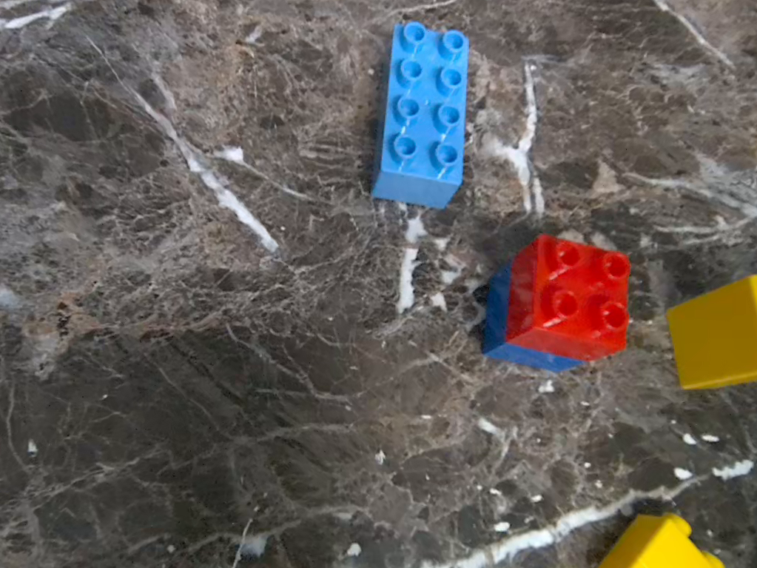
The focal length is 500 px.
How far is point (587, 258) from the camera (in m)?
0.166
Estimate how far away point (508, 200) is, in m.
0.212
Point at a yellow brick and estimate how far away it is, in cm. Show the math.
Position in the image: (741, 339)
Opposite edges: (733, 283), (750, 380)
Span in the image = √((750 - 733)² + (380 - 283)²) = 98 px
Physical span ≈ 3.3 cm
Distance = focal length · physical span / span in the image = 500 · 3.3 / 98 = 16.8 cm
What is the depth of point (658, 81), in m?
0.236
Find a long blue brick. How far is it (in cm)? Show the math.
Position in the image: (426, 104)
Opposite edges: (414, 204), (437, 32)
Span in the image = √((437 - 414)² + (204 - 32)²) = 174 px
Physical span ≈ 6.7 cm
Distance = focal length · physical span / span in the image = 500 · 6.7 / 174 = 19.3 cm
